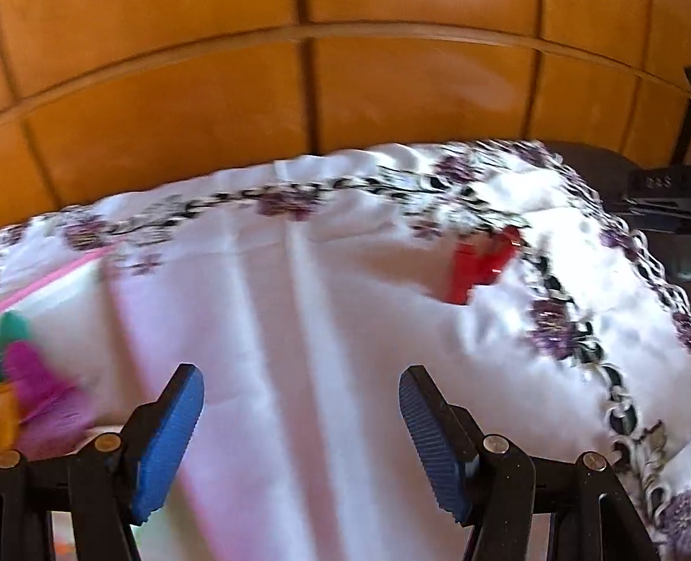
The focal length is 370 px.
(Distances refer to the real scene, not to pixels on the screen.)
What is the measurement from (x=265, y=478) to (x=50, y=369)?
0.503 ft

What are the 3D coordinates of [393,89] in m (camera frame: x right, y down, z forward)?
(0.073, -0.260, 0.449)

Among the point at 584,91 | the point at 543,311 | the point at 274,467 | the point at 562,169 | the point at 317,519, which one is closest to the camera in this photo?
the point at 317,519

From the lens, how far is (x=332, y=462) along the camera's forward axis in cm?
18.6

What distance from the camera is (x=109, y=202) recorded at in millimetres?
375

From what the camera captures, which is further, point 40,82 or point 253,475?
point 40,82

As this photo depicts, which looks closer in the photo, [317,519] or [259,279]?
[317,519]

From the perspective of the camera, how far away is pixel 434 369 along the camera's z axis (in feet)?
0.775

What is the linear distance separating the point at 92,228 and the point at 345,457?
35.6cm

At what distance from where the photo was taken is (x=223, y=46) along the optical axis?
346 mm

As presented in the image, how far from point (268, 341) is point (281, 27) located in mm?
359

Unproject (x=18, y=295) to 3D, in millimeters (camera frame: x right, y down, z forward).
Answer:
(-285, 16, 225)

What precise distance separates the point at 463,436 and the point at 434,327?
7.28 inches

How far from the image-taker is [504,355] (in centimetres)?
24.3

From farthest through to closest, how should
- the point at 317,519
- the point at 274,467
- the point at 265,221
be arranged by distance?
the point at 265,221 > the point at 274,467 > the point at 317,519

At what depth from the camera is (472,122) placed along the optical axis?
1.703ft

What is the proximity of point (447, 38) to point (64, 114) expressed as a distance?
20.54 inches

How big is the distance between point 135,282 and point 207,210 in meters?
0.113

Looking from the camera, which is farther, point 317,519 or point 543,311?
point 543,311

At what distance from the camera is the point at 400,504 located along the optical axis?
0.560ft

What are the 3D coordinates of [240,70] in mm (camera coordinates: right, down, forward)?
(-120, -254, 375)

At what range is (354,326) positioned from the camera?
25.9 cm

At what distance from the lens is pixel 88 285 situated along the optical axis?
264mm
